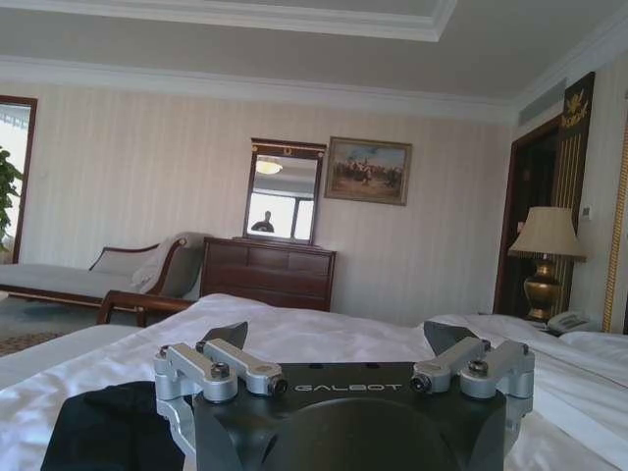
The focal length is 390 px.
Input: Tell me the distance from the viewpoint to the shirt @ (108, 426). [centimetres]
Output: 44.5 cm
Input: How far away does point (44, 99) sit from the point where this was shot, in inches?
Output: 152.1 in
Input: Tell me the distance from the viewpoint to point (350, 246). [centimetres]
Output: 372.5 cm
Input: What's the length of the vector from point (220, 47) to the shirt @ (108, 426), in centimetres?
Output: 332.9 cm
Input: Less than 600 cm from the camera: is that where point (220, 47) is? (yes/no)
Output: Yes
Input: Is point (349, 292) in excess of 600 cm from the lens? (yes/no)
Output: No
